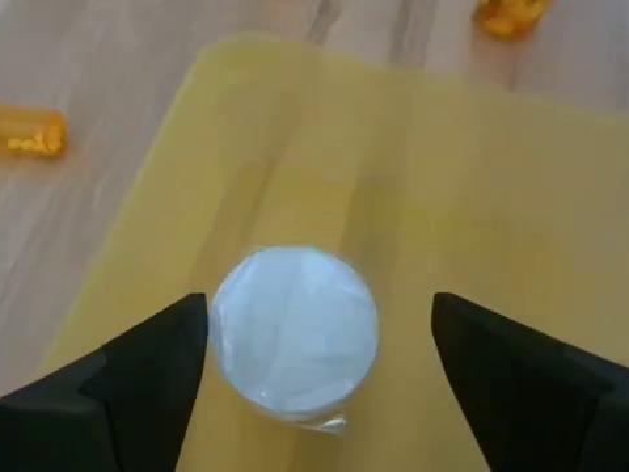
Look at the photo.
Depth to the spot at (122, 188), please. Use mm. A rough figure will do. 202
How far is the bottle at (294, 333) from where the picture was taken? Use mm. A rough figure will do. 112
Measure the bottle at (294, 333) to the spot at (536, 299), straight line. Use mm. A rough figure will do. 135
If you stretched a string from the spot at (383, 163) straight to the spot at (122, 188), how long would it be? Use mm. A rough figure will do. 131
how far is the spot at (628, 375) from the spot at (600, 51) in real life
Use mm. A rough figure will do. 272
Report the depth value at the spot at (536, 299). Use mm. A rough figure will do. 197
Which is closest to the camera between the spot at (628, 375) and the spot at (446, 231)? spot at (628, 375)
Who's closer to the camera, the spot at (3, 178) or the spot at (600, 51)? spot at (3, 178)
